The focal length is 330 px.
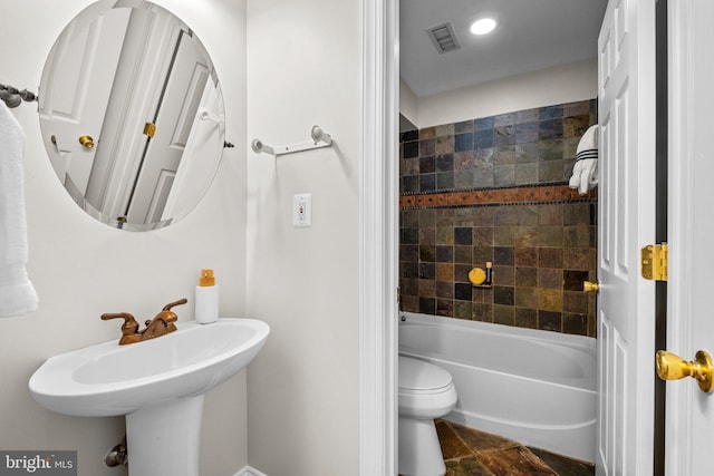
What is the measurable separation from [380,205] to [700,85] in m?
0.74

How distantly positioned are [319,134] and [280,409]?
3.46 feet

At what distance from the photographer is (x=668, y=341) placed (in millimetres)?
586

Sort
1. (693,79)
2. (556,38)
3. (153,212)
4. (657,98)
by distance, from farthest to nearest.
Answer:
(556,38), (153,212), (657,98), (693,79)

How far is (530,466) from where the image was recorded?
5.35 feet

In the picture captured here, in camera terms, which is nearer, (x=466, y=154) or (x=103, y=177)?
(x=103, y=177)

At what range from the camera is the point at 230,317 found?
1.34 m

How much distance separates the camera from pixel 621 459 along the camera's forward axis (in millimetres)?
896

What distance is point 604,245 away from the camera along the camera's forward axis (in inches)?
48.2

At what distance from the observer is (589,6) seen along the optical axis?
5.74 ft

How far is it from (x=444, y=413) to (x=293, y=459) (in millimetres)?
680

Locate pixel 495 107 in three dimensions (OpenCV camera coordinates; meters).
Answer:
(1.05, -0.99, 2.52)

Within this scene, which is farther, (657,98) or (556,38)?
(556,38)

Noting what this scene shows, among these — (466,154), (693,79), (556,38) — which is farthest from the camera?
(466,154)

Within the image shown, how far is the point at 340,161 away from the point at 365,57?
338 millimetres

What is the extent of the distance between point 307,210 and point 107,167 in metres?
0.63

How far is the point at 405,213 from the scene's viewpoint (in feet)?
9.64

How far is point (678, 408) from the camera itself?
542 mm

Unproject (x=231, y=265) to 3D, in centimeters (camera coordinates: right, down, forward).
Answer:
(-51, 11, 134)

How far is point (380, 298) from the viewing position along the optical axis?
1.09 m

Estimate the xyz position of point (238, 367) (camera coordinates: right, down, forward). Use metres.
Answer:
(-0.32, 0.35, 0.90)

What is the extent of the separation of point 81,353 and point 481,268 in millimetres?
2407

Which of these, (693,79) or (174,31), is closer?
(693,79)
